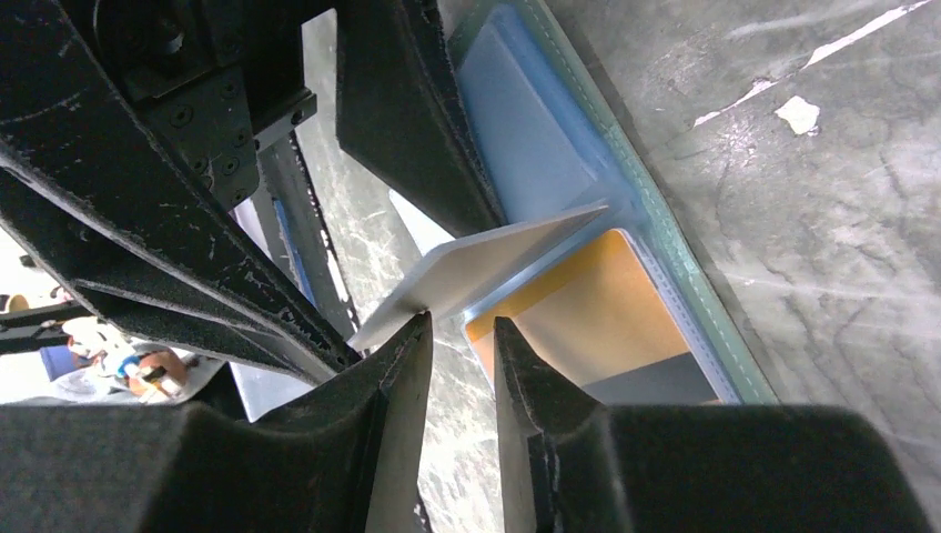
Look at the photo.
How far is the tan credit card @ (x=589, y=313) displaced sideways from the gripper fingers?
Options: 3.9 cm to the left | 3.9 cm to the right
3.9 cm to the right
